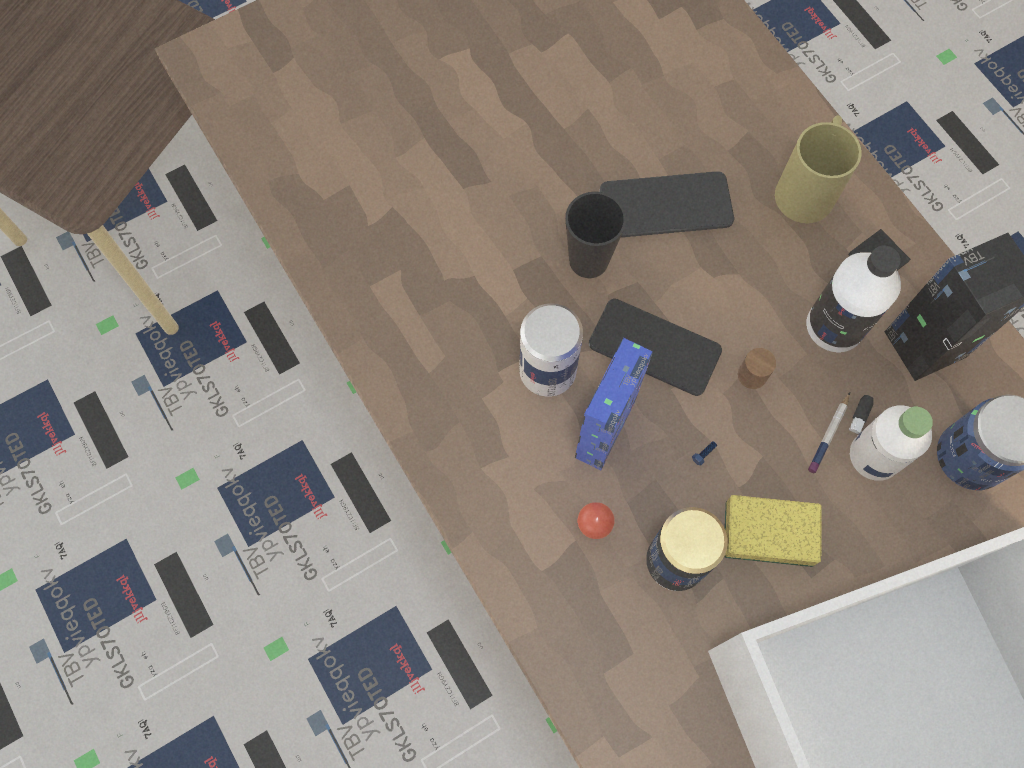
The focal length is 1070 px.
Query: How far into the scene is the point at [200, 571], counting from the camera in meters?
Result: 1.94m
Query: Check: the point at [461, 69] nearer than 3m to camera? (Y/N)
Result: Y
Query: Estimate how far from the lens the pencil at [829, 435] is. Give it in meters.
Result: 1.20m
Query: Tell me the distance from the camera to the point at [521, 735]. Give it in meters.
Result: 1.85m
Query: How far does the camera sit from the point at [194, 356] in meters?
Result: 2.08m
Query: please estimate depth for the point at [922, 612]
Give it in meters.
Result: 1.14m
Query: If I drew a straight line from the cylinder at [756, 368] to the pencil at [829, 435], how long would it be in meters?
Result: 0.11m
